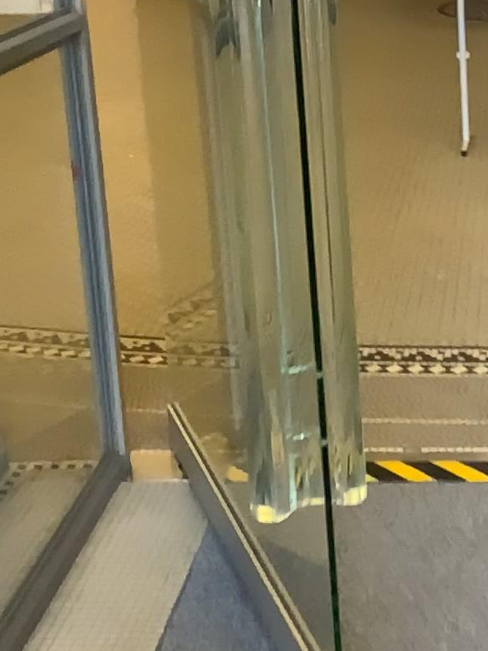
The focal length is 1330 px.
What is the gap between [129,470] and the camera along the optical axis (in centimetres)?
340

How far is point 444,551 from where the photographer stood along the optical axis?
9.63ft

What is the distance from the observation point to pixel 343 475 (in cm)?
256

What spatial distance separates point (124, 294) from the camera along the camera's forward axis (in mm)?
3462

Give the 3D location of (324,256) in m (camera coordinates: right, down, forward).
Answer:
(0.13, -0.11, 2.19)

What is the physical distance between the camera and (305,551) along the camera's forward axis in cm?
279

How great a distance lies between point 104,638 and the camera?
2757 mm

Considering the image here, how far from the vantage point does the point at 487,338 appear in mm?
4013

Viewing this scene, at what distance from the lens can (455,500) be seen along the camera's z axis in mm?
3134

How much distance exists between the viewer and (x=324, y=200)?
217 centimetres
